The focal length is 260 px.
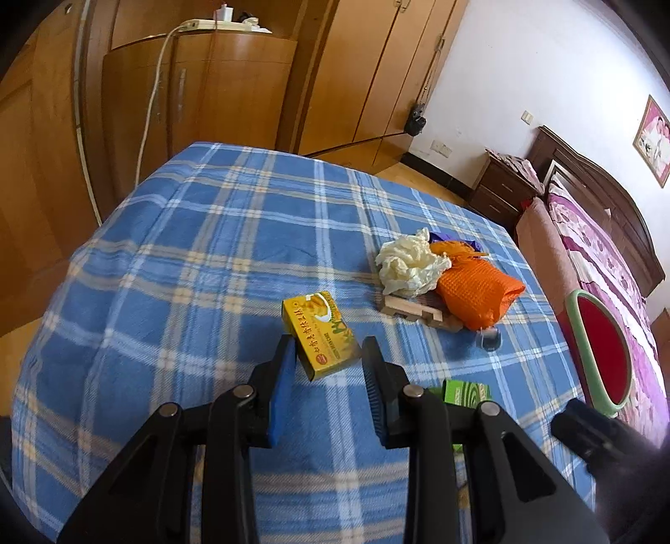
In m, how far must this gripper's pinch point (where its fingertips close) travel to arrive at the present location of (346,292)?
0.073

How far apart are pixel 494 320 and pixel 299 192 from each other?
0.234m

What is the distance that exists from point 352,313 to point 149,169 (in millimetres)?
736

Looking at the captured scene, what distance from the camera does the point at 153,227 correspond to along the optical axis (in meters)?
0.184

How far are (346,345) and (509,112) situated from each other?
88.75 inches

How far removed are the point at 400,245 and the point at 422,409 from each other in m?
0.157

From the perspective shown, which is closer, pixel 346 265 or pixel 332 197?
pixel 346 265

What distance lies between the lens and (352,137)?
3.365ft

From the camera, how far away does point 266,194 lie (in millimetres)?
257

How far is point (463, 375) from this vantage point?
173 millimetres

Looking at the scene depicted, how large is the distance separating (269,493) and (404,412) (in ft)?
0.296

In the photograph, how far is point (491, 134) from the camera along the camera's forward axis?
1.526 meters

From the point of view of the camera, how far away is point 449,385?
14.3cm

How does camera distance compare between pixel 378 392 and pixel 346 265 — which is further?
pixel 346 265

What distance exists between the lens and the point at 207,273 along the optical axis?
0.570ft

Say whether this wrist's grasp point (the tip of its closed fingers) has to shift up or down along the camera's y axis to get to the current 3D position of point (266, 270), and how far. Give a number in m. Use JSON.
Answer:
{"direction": "up", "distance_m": 0.039}

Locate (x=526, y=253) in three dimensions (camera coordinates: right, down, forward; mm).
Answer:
(1088, -128, 1130)

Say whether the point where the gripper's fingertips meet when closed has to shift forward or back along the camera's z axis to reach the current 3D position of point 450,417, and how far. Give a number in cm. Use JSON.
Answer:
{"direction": "back", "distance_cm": 6.5}

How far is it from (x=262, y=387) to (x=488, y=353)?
0.204 meters

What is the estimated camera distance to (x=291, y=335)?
11.6 cm

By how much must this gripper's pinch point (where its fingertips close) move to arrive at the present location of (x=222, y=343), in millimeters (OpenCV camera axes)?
(-67, 6, 14)

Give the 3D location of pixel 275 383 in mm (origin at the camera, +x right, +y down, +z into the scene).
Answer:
(-19, 36, 80)

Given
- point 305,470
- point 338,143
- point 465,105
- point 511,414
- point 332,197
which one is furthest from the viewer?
point 465,105

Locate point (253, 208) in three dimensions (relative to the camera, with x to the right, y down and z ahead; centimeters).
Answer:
(-7.6, -6.6, 23.6)

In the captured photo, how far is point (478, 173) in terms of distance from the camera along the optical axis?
1772mm

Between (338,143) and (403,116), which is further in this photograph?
(403,116)

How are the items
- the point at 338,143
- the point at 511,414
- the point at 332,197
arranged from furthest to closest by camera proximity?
the point at 338,143 > the point at 332,197 > the point at 511,414
